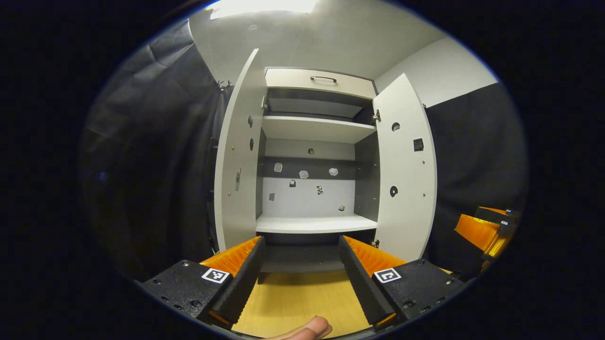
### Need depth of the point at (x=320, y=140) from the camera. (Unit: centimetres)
Depth: 35.2 centimetres.

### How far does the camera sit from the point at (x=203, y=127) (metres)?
I'd estimate 0.351 metres.

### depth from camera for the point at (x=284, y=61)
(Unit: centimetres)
Looks like 45.1 centimetres.

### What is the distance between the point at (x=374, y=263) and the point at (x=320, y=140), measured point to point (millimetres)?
Just about 317 millimetres.

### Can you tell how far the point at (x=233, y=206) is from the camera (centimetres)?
Around 13.6 centimetres.

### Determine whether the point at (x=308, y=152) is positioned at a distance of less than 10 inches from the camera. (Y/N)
N

